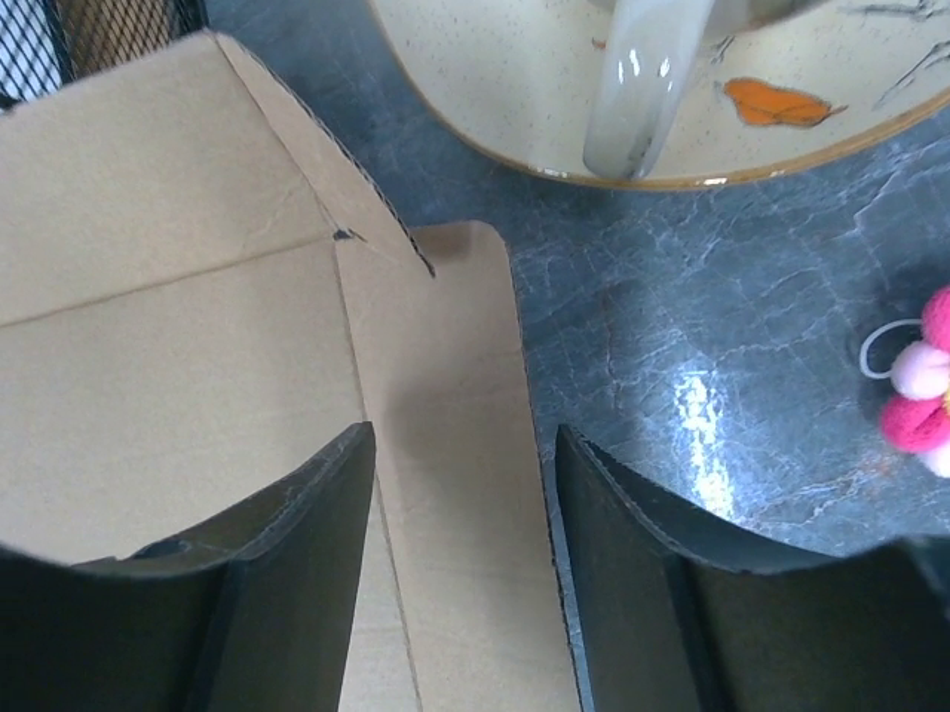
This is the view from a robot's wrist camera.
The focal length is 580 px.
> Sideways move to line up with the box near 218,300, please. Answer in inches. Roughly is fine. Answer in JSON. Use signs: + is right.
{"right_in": -3}
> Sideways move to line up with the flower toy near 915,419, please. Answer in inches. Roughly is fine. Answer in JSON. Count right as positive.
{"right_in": 5}
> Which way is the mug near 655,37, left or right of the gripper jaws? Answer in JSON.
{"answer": "right"}
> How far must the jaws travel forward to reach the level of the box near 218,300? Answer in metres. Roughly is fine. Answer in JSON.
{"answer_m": 0.05}
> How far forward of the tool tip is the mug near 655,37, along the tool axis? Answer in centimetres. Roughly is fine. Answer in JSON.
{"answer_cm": 3}
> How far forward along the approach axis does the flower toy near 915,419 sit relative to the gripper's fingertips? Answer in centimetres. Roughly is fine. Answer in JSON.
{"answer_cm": 1}
